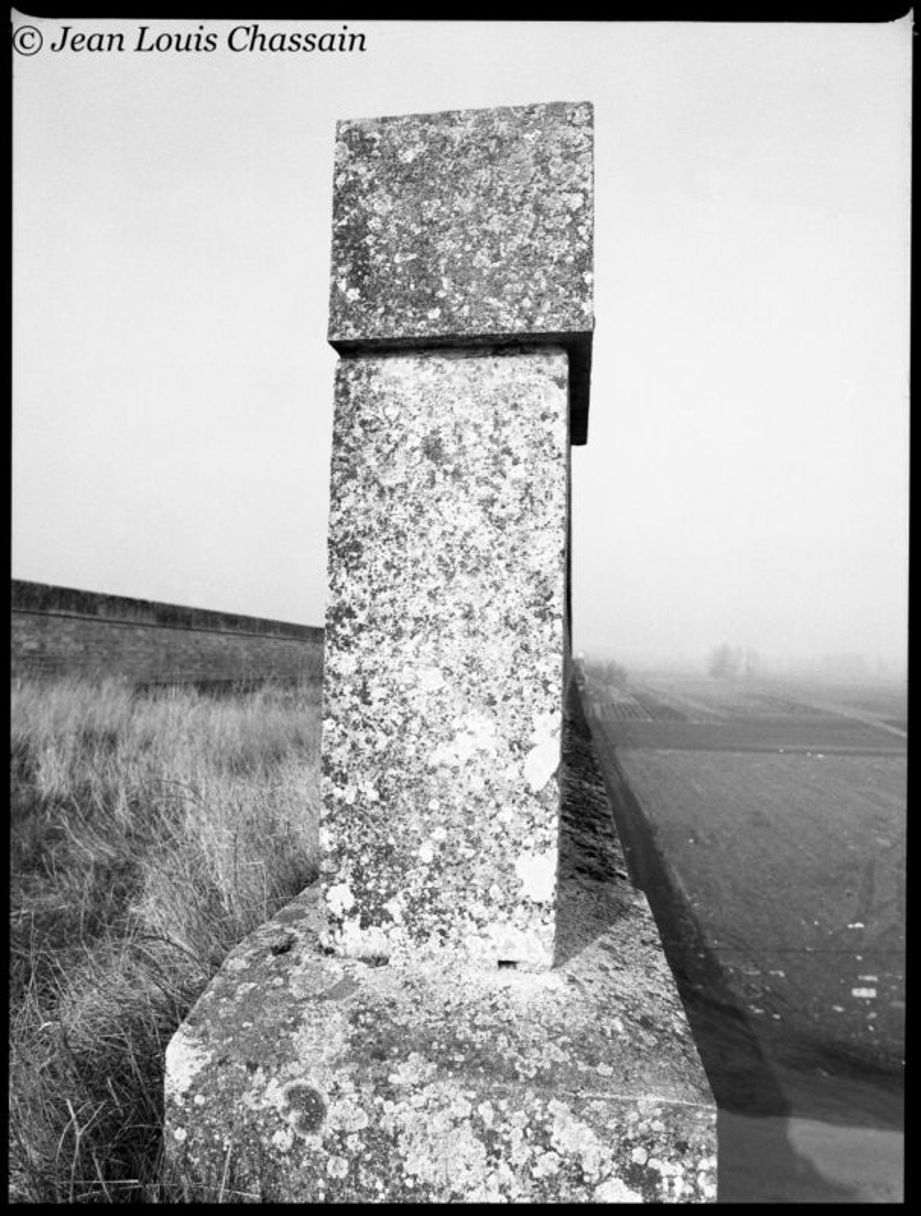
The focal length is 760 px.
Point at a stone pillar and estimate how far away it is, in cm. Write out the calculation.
Position in the image: (455, 742)
Opposite edges: (439, 1198), (462, 111)
Size in pixels = √((462 - 439)² + (1198 - 111)²) = 1087 px
Physical size ≈ 125.1 cm
Distance from the camera = focal length × physical size / size in pixels = 760 × 125.1 / 1087 = 87.5 cm
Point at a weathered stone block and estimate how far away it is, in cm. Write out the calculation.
Position in the image: (444, 654)
Opposite edges: (439, 950), (453, 353)
Size in pixels = √((453 - 439)² + (950 - 353)²) = 597 px
Physical size ≈ 69.2 cm
Distance from the camera = focal length × physical size / size in pixels = 760 × 69.2 / 597 = 88.1 cm
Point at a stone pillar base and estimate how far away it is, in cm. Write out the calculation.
Position in the image: (453, 1055)
Opposite edges: (170, 1101), (686, 1023)
Size in pixels = √((686 - 170)² + (1101 - 1023)²) = 522 px
Physical size ≈ 52.4 cm
Distance from the camera = focal length × physical size / size in pixels = 760 × 52.4 / 522 = 76.3 cm
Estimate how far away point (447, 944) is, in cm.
88.2
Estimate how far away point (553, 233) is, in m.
0.881
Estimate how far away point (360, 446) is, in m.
0.904
